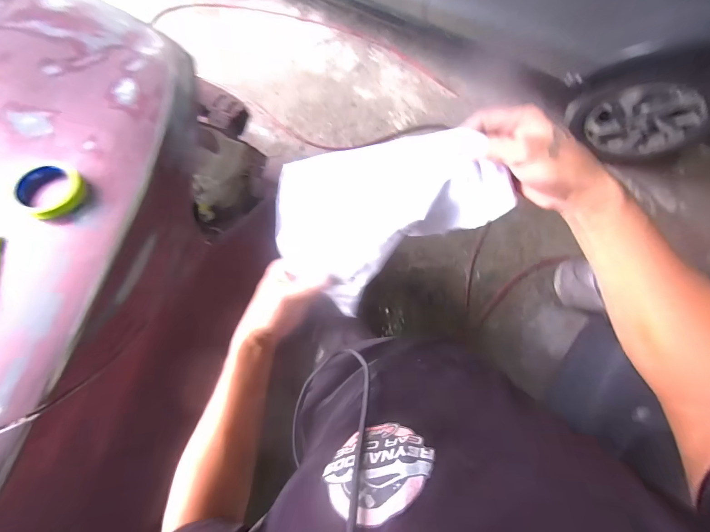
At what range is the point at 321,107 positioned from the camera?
150.4 centimetres

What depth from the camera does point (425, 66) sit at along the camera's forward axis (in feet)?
5.770

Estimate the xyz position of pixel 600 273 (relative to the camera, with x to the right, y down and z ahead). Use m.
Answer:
(0.250, 0.008, 0.305)

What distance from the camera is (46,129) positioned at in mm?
497

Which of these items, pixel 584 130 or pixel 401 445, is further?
pixel 584 130

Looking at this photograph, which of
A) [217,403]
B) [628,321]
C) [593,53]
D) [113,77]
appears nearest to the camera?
[628,321]

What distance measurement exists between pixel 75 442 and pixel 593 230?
677mm

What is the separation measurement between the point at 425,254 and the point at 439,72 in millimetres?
1128

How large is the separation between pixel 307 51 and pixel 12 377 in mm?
1783

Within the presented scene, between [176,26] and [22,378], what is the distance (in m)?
1.960

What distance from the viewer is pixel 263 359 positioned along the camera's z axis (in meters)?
0.389

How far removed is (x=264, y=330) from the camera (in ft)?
1.217

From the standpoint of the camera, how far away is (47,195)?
0.454 meters

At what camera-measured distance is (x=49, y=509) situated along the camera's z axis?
0.400 m

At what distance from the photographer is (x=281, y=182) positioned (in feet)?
1.245

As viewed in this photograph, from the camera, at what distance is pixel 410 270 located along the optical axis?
1.457m

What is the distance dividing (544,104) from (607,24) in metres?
0.379

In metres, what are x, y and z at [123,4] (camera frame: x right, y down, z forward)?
(-1.273, -1.441, 1.649)

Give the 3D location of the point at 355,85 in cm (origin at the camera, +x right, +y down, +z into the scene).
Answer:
(0.4, -93.9, 155.4)

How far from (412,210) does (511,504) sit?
0.280 metres

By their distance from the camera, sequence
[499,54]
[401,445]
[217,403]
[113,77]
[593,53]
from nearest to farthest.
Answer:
[401,445] → [217,403] → [113,77] → [593,53] → [499,54]

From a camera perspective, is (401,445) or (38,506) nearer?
(401,445)

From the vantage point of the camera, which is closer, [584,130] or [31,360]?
[31,360]
